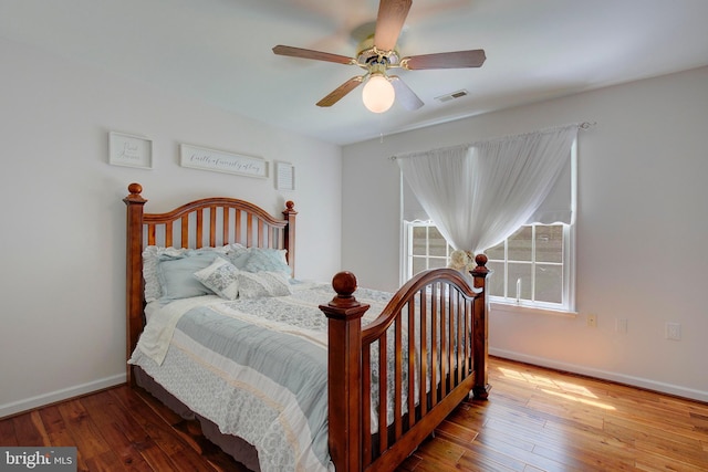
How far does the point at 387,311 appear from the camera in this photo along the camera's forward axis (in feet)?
4.94

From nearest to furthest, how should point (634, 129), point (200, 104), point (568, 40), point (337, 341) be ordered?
point (337, 341)
point (568, 40)
point (634, 129)
point (200, 104)

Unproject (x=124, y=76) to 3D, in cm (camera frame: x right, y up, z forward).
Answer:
(-182, 127, 258)

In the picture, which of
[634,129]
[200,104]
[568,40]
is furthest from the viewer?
[200,104]

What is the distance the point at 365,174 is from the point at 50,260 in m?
3.15

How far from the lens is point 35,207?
221 centimetres

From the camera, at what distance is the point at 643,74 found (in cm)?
246

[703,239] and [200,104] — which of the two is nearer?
[703,239]

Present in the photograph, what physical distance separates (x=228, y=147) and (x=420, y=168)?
205 cm

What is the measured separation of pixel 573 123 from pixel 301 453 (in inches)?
124

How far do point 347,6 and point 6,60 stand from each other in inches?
88.9

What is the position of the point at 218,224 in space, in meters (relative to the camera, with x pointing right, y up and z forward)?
(-1.32, 0.11, 3.17)

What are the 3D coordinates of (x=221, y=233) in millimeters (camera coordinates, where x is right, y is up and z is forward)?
(-1299, 22, 3184)

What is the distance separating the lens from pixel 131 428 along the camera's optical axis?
2.00 metres

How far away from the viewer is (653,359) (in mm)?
2504

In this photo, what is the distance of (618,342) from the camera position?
2.63 metres

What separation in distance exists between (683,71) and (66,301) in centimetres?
481

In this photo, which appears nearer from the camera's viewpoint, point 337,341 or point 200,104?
point 337,341

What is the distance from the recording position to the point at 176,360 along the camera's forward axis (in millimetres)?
2014

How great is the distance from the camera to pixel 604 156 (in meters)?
2.67

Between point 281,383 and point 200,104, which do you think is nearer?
point 281,383

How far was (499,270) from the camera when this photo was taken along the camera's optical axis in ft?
10.7

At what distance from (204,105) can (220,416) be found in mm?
2699
